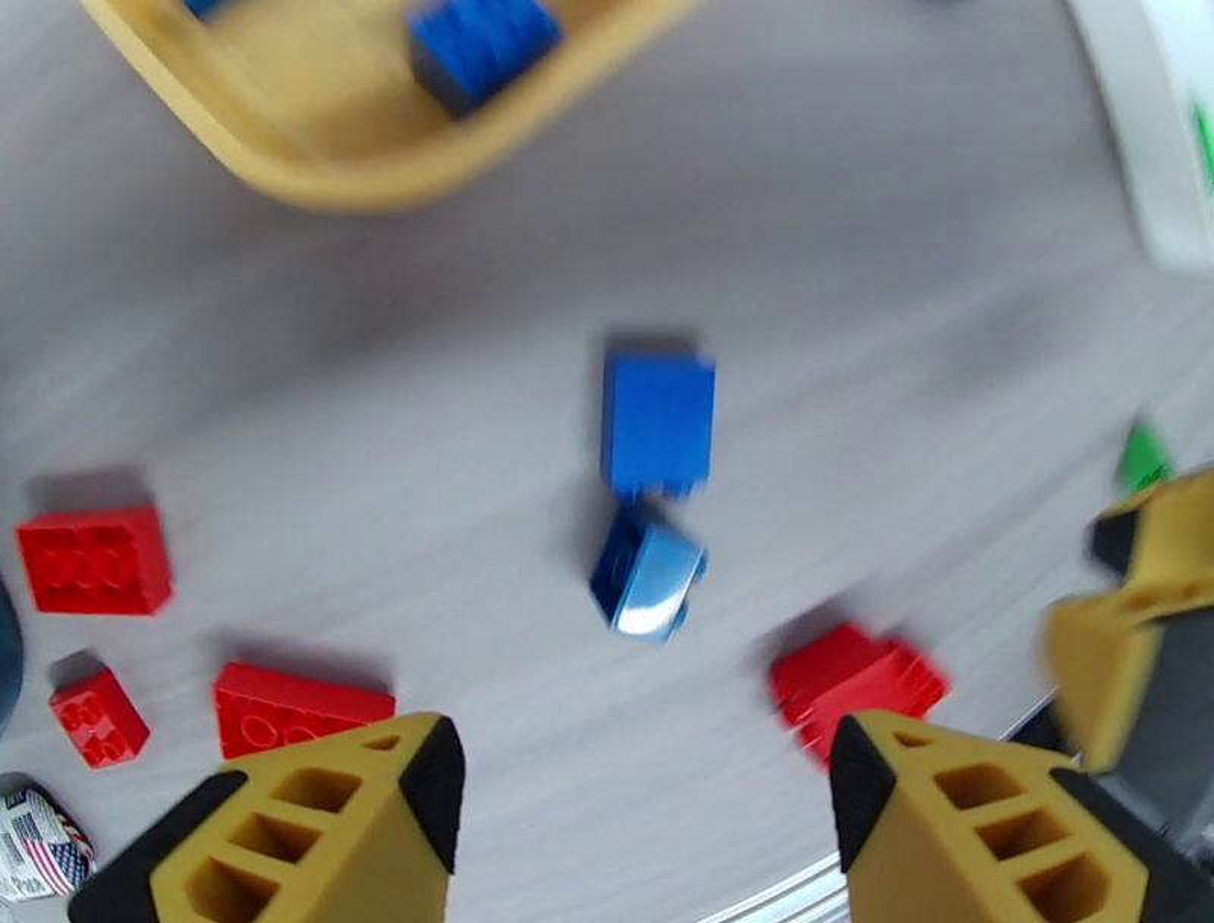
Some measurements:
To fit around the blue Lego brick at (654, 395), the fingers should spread 32 mm.
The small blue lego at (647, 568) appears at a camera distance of 177 mm.
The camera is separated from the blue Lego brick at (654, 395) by 187 mm.
